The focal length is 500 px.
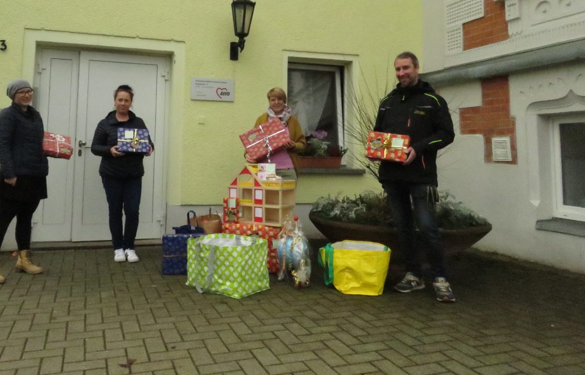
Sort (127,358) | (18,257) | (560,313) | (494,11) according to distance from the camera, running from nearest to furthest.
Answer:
(127,358), (560,313), (18,257), (494,11)

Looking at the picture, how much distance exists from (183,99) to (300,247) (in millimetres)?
2714

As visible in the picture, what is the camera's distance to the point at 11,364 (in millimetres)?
2652

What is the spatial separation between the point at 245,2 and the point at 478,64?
291 centimetres

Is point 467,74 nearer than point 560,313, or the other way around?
point 560,313

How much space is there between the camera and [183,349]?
9.55ft

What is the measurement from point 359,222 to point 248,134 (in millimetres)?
1469

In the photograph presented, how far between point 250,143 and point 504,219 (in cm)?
313

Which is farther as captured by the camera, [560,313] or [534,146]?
[534,146]

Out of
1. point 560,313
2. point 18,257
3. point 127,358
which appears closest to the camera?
point 127,358

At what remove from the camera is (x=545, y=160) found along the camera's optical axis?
18.0 feet

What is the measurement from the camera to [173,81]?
6.11 m

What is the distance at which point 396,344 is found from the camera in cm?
306

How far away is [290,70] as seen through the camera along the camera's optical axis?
6.85 metres

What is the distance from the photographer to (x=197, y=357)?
2.80 metres

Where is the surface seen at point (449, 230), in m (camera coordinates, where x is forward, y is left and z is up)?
(4.48, -1.42, -0.39)

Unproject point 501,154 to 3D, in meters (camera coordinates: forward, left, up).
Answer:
(5.84, -2.48, 0.39)

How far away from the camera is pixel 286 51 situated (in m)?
6.51

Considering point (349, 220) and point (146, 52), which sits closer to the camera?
point (349, 220)

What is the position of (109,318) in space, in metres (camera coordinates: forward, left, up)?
(3.43, 1.26, -0.91)

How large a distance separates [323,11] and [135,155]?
326 centimetres

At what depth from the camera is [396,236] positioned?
4544mm

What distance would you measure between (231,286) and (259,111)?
3005 mm
